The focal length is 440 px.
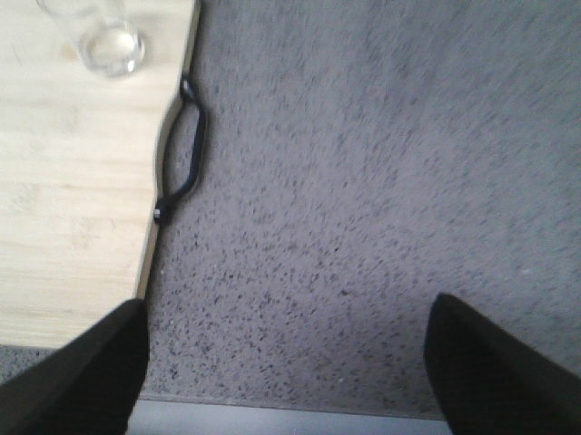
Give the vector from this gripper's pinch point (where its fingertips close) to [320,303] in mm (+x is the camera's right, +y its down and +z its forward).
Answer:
(15, 27, 156)

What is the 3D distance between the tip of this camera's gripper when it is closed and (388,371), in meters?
0.162

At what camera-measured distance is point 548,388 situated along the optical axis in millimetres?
73

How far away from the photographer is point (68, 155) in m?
0.299

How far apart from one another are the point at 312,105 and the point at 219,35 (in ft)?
0.330

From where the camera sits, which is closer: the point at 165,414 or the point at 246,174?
the point at 165,414

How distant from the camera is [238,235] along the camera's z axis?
29.2 centimetres

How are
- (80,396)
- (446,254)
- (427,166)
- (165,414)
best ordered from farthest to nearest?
(427,166), (446,254), (165,414), (80,396)

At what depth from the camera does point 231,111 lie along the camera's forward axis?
1.087ft

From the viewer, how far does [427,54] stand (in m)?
0.347

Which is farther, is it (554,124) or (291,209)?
(554,124)

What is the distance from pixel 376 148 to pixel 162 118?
0.151 meters

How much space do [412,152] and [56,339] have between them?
0.826ft

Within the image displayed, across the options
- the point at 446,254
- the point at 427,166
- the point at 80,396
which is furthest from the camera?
the point at 427,166

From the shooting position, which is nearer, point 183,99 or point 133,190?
point 133,190

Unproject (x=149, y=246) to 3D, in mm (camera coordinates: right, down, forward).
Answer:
(-90, 24, 276)

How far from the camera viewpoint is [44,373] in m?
0.078

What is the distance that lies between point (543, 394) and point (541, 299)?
0.229 meters

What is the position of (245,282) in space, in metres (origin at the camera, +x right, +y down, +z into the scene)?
(-0.030, 0.047, 0.279)

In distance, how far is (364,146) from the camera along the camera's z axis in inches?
12.48

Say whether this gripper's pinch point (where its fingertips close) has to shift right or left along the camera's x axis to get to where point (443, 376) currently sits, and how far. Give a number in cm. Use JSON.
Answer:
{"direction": "right", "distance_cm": 3.2}

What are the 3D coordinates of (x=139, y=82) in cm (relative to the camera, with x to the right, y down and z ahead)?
(-11.1, -9.1, 32.1)

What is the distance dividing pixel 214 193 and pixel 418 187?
13.9 centimetres

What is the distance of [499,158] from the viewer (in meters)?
0.310

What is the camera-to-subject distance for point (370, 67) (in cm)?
34.4

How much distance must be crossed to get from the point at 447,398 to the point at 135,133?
0.875 feet

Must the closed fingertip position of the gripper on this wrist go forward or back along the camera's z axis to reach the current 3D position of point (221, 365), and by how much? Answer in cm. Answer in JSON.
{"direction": "forward", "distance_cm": 14.3}
